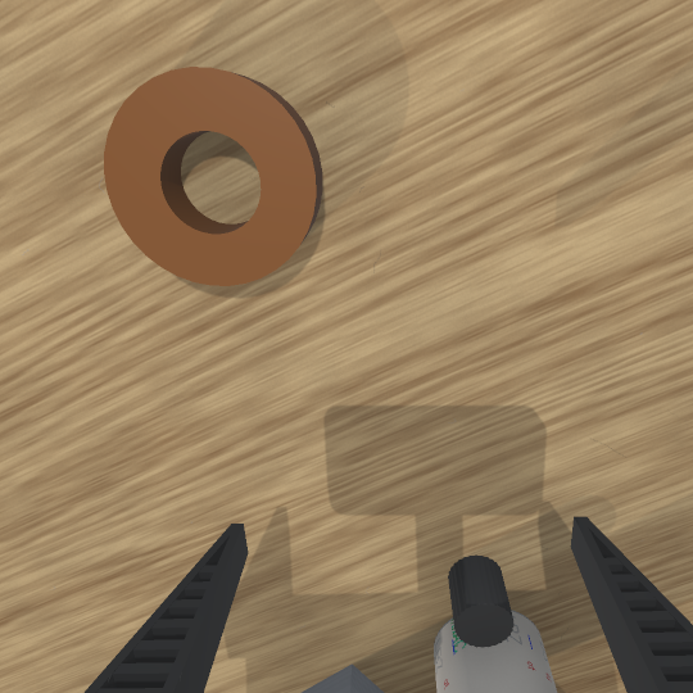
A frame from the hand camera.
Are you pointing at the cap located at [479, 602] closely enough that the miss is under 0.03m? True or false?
false

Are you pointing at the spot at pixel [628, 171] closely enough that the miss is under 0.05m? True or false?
false

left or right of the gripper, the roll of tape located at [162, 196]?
left

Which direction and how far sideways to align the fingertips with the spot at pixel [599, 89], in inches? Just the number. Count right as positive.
+2.5

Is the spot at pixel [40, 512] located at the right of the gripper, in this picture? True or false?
false

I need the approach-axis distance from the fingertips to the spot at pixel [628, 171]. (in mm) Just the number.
65

